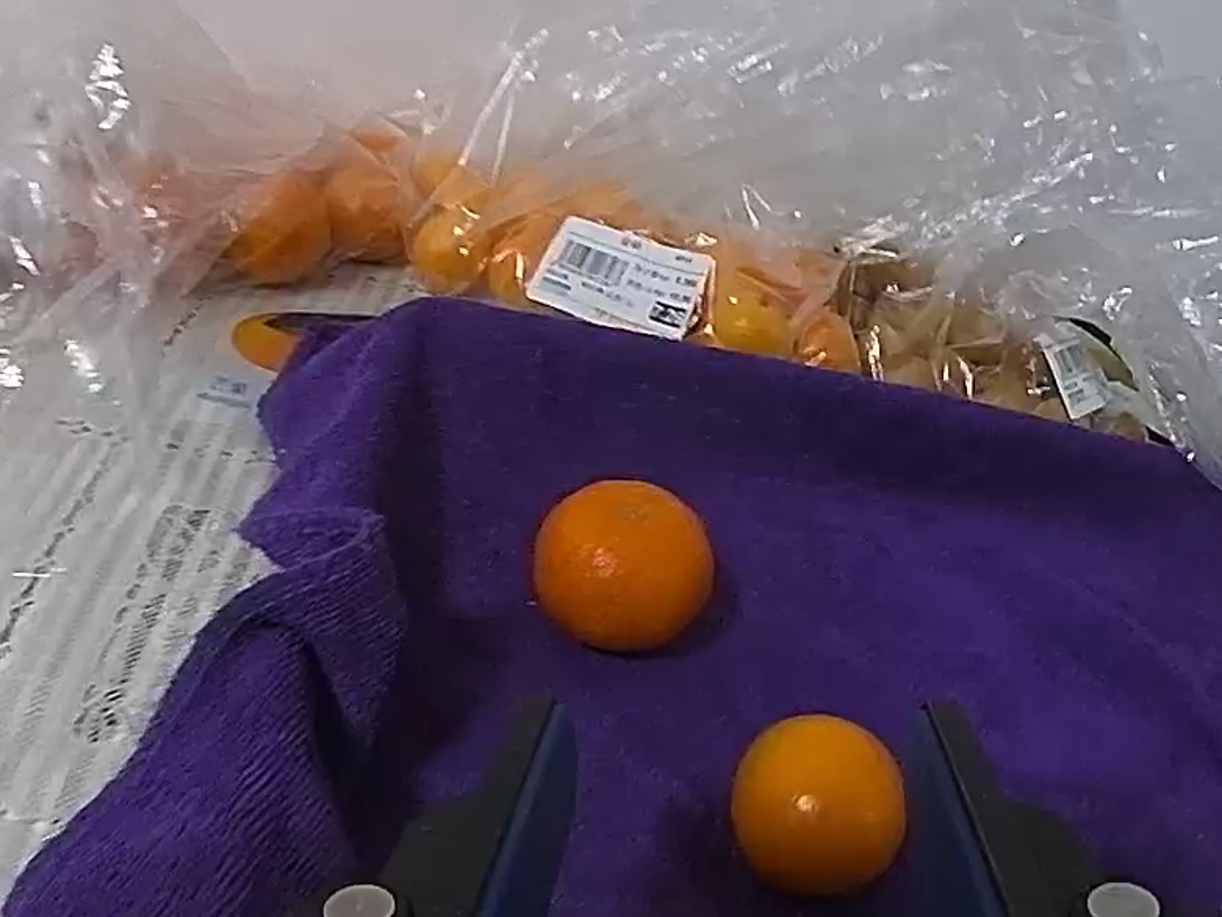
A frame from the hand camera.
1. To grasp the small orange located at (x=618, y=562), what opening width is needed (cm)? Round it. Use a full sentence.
A gripper closing on the small orange located at (x=618, y=562) needs an opening of about 4 cm.
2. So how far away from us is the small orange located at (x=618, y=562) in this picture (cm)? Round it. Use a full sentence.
The small orange located at (x=618, y=562) appears at a camera distance of 20 cm.
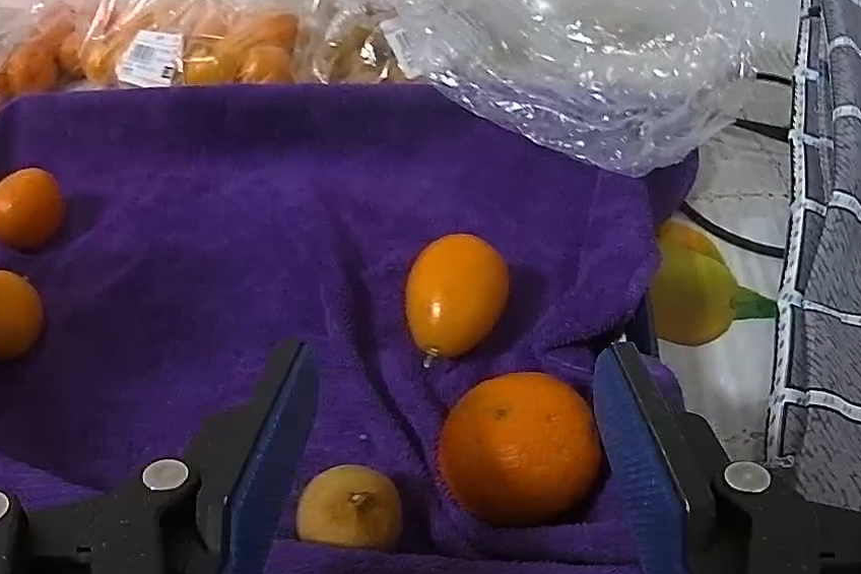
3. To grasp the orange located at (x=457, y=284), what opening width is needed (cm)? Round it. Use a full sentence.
A gripper closing on the orange located at (x=457, y=284) needs an opening of about 3 cm.
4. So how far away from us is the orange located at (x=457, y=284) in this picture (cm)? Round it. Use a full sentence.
The orange located at (x=457, y=284) appears at a camera distance of 19 cm.
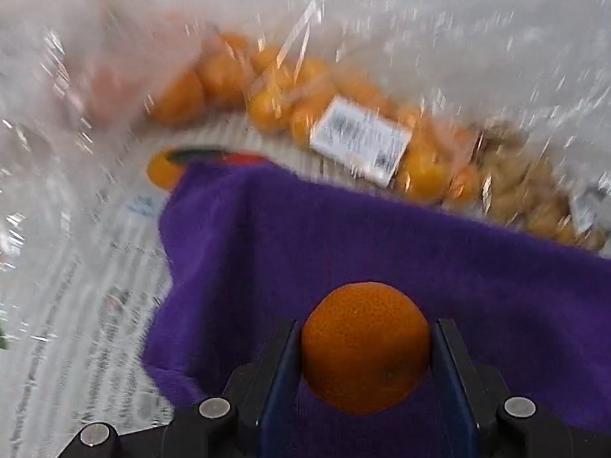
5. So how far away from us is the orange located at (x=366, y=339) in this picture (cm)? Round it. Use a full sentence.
The orange located at (x=366, y=339) appears at a camera distance of 11 cm.
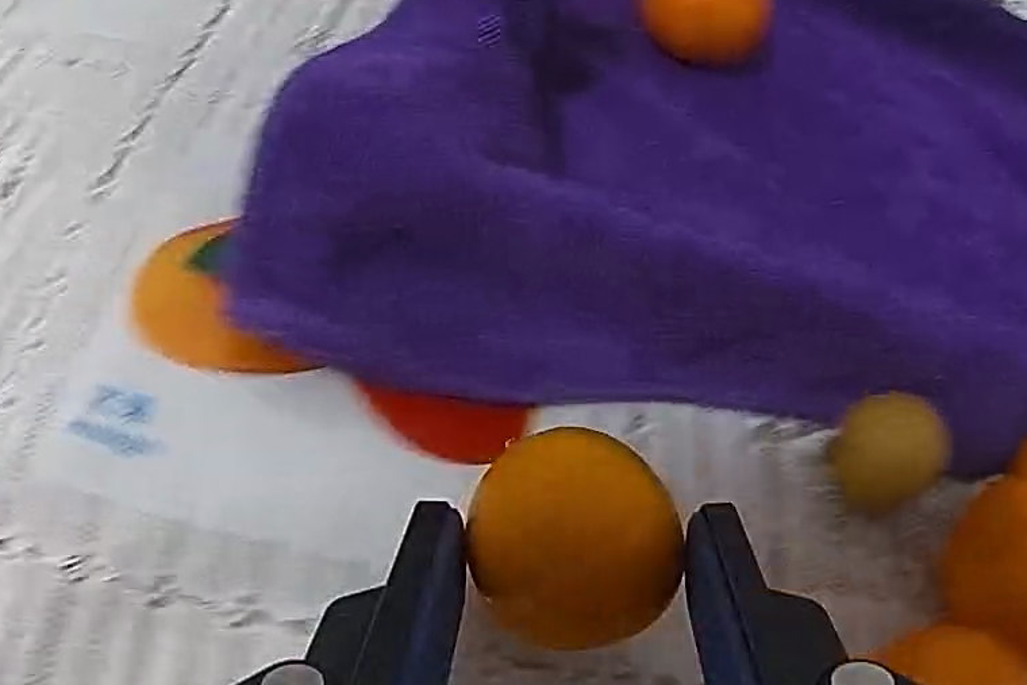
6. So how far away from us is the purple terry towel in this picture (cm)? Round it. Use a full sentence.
The purple terry towel appears at a camera distance of 14 cm.
